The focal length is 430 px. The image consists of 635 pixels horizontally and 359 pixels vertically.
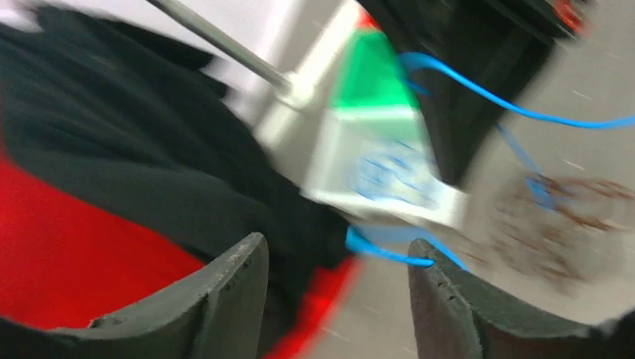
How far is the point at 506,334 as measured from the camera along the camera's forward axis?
0.191 ft

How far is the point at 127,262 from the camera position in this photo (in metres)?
0.51

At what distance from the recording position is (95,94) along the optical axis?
444mm

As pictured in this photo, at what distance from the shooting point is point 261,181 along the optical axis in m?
0.65

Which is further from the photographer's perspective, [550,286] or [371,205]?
[371,205]

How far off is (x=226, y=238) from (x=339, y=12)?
55.8 cm

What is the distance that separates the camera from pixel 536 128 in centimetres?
44.9

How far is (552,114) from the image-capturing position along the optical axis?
0.44 metres

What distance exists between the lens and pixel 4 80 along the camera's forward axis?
0.30m

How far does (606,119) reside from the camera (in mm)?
404

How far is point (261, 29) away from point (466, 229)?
592 mm

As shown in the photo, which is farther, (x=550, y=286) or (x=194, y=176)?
(x=550, y=286)

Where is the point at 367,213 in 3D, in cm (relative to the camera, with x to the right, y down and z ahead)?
(6.7, 4.5, 55.9)

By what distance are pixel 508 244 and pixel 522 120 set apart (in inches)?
5.60

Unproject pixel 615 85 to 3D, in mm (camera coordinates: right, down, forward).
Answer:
(300, -94, 408)

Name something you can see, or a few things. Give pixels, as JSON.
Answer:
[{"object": "blue cable", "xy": [388, 252]}]

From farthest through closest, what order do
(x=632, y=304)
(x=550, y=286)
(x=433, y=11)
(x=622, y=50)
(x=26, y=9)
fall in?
(x=26, y=9)
(x=622, y=50)
(x=550, y=286)
(x=632, y=304)
(x=433, y=11)

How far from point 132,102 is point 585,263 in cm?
49.9
